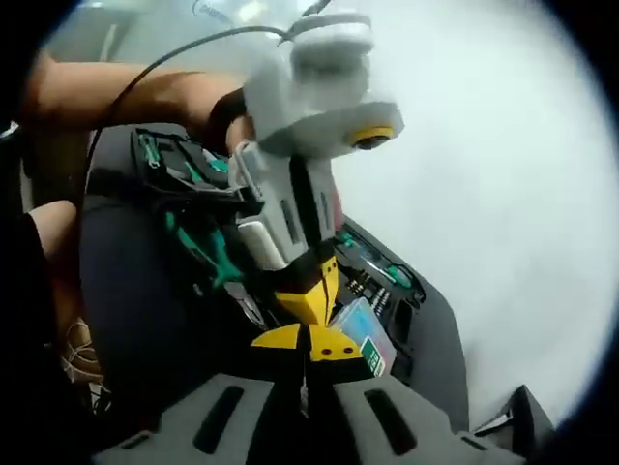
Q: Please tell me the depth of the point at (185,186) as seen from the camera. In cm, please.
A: 21.7cm
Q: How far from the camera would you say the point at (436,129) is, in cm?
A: 51.7cm
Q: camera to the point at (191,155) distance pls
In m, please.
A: 0.312m
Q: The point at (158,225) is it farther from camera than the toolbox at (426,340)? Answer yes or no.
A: no
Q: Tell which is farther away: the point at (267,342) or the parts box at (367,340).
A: the parts box at (367,340)
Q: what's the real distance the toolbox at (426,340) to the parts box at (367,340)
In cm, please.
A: 15.9cm
